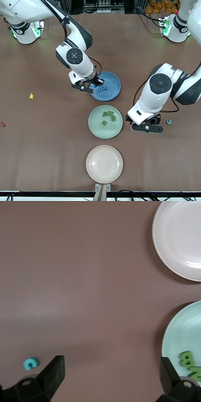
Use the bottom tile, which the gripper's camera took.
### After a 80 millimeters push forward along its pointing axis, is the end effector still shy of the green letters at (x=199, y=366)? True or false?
true

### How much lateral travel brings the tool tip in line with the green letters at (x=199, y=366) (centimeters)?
16.7 centimeters to the right

